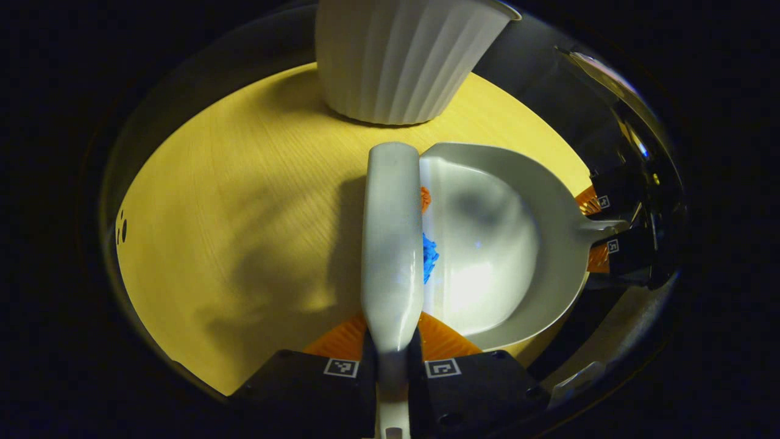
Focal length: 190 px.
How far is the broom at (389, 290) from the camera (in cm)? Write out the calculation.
Real size ≈ 3.3 cm
Edge pixels: (361, 290), (423, 290)
Size in pixels = 423 − 361 = 62 px
Depth = focal length × real size ÷ size in pixels = 190 × 3.3 ÷ 62 = 10.1 cm
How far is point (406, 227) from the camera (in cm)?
10.4
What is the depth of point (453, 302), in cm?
15.8
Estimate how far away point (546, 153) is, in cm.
24.6
